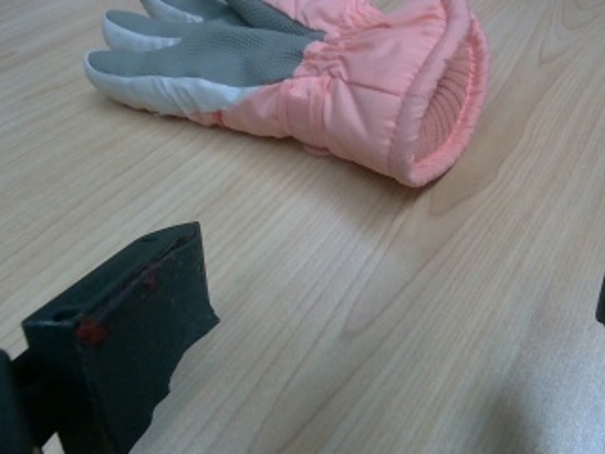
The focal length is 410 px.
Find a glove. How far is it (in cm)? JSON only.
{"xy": [339, 74], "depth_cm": 15.3}
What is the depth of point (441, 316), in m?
0.132
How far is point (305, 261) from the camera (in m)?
0.148
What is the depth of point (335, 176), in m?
0.174
